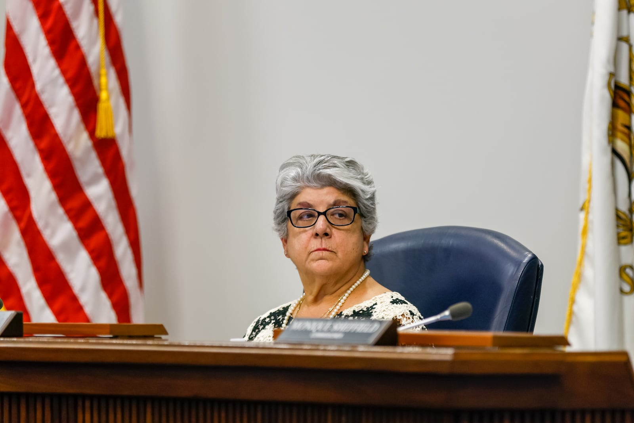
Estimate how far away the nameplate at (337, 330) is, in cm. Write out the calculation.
Edges: (282, 331), (397, 333)
True size ≈ 18.4 cm
Size in the image = √((397 - 282)² + (333 - 331)²) = 115 px
Focal length ≈ 3780 px
Depth = focal length · true size / size in the image = 3780 · 18.4 / 115 = 604.8 cm
